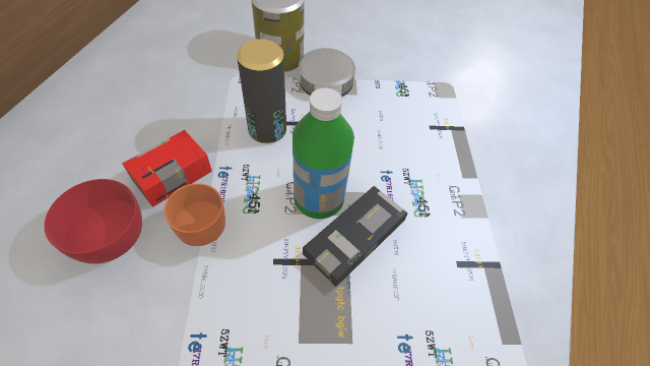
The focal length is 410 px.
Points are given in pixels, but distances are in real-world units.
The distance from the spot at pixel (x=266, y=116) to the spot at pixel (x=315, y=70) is 13 centimeters.
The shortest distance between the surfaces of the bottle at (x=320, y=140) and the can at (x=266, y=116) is 7 centimeters.
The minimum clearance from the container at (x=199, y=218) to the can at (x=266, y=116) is 11 centimeters.
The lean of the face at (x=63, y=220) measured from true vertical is 10°.
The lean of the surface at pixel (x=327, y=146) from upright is 30°.
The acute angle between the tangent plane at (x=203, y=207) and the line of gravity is 90°.
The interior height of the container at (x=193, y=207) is 3 centimeters.
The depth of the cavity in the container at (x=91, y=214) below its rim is 4 centimeters.
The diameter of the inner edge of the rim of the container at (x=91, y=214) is 9 centimeters.
